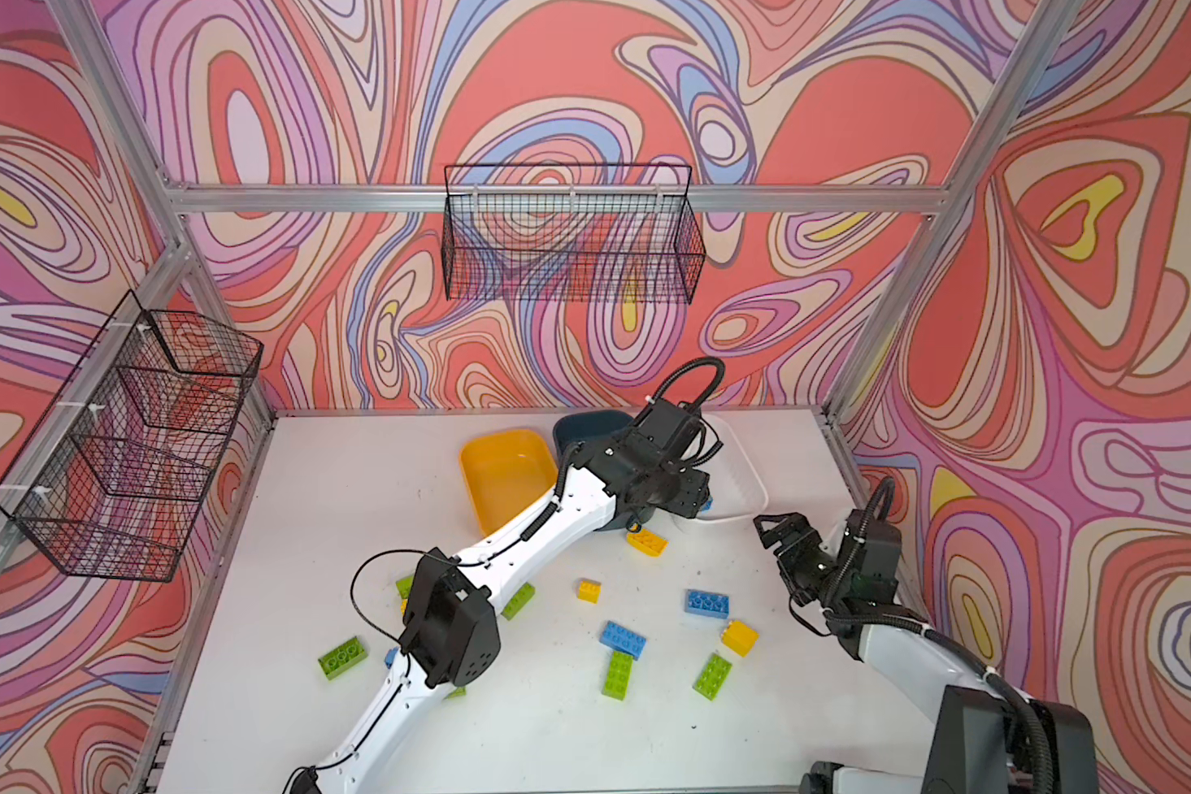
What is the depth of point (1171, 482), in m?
0.616
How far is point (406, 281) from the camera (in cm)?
106.7
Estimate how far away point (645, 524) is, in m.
1.056
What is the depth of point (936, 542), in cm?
98.0
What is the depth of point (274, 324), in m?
1.129
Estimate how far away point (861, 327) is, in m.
1.147
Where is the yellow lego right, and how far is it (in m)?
(738, 636), 0.909 m
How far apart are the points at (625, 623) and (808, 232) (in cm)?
72.6
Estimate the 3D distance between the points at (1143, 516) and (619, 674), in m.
0.628
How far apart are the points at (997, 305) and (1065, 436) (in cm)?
22.9
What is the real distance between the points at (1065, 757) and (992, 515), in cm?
52.8
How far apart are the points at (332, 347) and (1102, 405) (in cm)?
116.2
